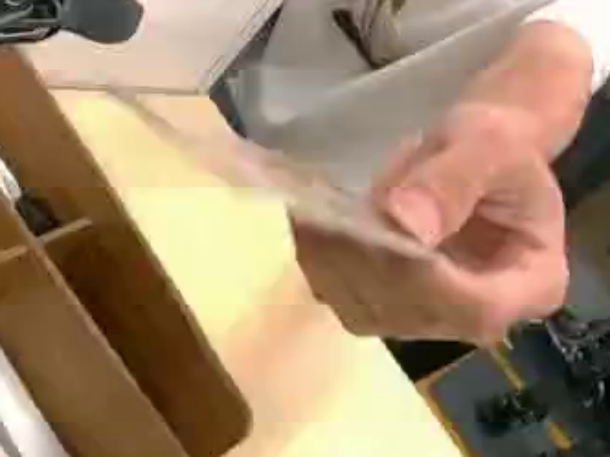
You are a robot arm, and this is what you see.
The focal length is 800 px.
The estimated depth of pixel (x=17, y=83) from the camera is 11.3 in.
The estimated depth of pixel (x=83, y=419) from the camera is 10.4 in.
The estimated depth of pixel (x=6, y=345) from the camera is 10.8 in.
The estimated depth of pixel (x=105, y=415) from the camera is 10.2 in.
